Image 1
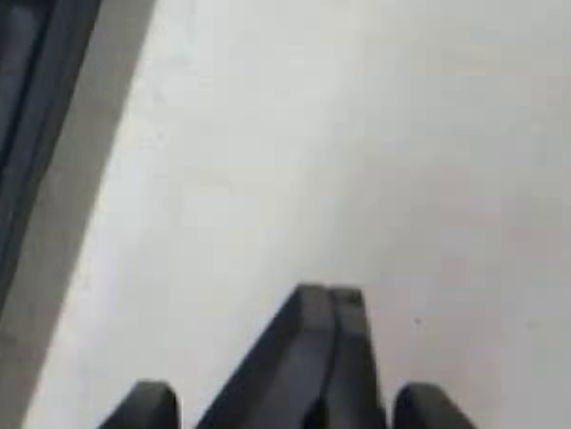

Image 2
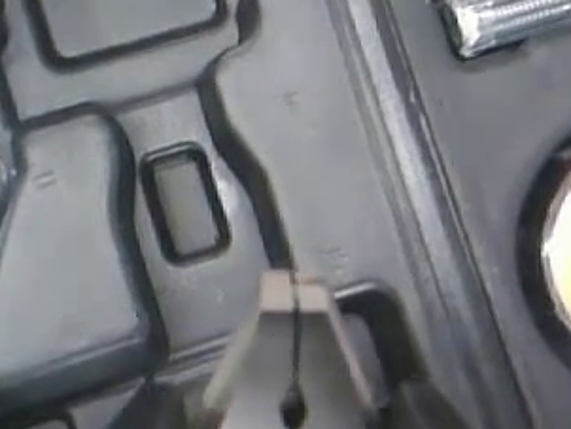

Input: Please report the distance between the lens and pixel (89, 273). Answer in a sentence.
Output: I'd say 0.186 m.
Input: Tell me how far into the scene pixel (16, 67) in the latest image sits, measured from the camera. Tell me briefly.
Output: About 0.206 m.
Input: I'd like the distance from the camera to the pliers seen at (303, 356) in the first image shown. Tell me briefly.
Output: About 0.107 m from the camera.
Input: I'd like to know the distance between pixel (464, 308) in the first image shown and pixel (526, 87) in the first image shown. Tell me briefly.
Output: About 0.044 m.
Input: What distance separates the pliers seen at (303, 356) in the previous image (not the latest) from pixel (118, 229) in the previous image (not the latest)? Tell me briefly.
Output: 0.084 m
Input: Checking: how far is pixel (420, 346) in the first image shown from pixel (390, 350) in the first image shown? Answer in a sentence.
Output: It comes to 0.006 m.
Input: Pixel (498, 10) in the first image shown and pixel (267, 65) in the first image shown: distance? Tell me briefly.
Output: Straight line: 0.045 m.
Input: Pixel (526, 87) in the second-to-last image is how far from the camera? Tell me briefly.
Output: 0.179 m or so.
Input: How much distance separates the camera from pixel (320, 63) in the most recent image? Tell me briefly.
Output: 0.194 m, roughly.
